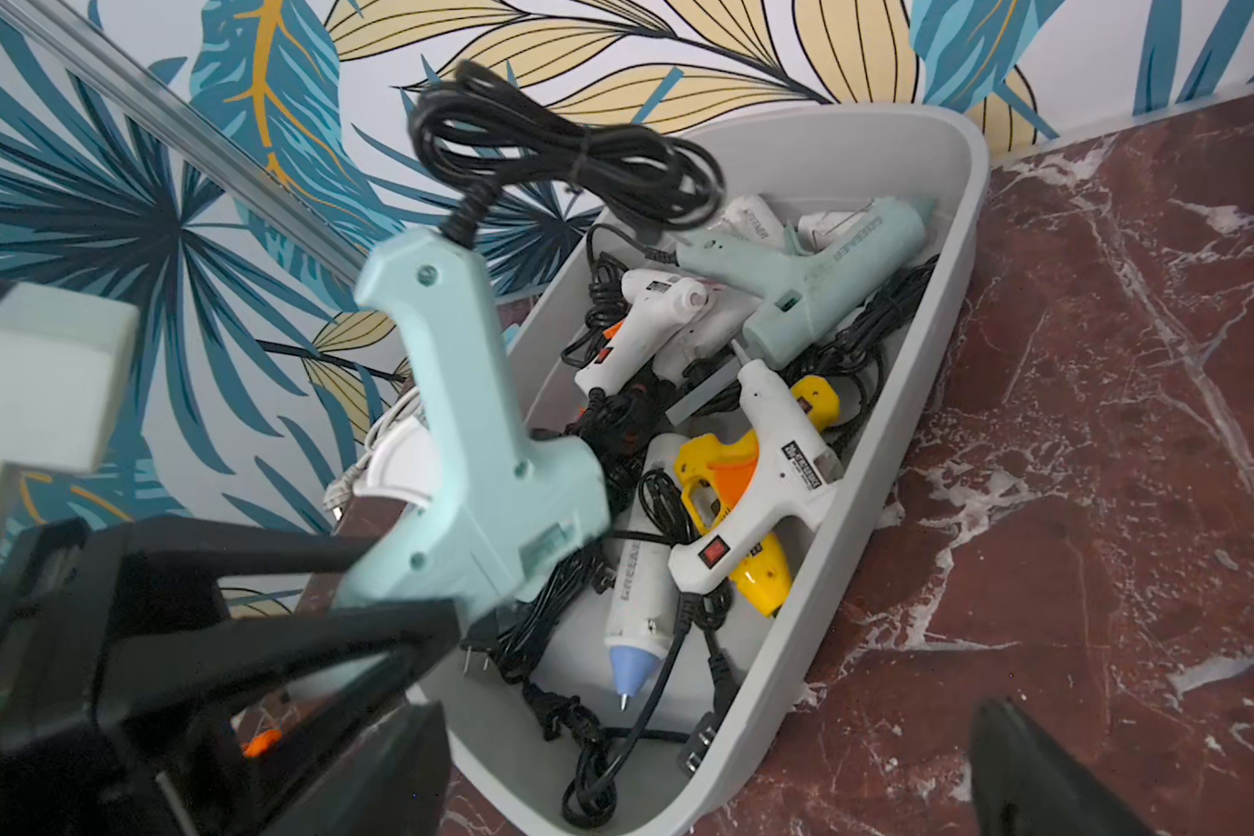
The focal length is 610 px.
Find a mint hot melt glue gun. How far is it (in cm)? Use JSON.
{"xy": [478, 546], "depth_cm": 19.3}
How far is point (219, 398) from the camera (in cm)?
66.3
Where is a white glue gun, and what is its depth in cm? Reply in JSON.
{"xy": [793, 486], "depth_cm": 34.1}
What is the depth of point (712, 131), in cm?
53.4
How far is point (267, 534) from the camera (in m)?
0.19
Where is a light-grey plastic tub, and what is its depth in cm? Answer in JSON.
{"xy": [818, 160], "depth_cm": 49.9}
